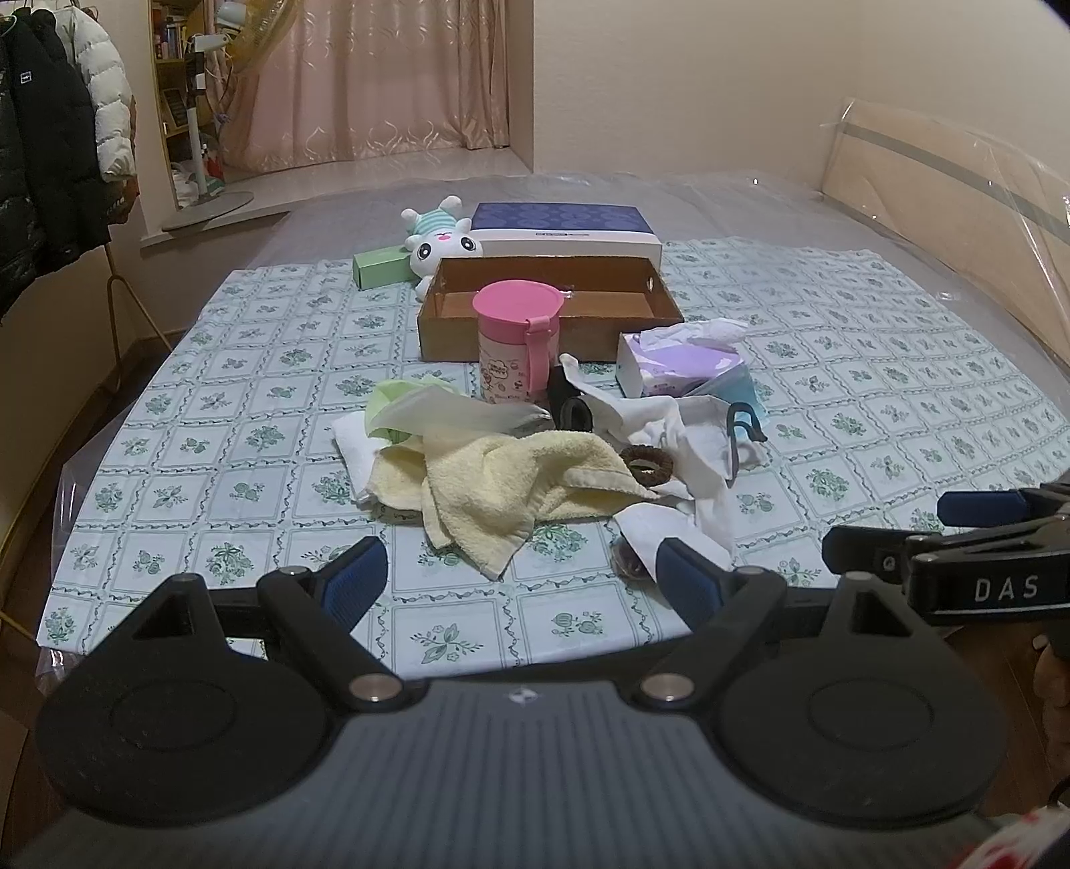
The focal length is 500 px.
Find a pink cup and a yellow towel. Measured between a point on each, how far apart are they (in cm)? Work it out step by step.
Pink cup: pixel (518, 312), depth ≈ 47.8 cm
Yellow towel: pixel (481, 493), depth ≈ 41.0 cm
Offset in the image plane ≈ 16.9 cm
Depth offset = 47.8 − 41.0 = 6.8 cm
Straight-line distance = √(offset in the image plane² + depth offset²) = √(16.9² + 6.8²) = 18.2 cm
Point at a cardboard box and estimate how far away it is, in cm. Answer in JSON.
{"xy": [614, 294], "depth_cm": 79.2}
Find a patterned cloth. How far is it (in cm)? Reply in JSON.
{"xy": [893, 406], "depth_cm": 56.4}
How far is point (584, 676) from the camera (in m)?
0.329
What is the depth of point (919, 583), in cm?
10.8
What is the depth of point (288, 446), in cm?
51.4
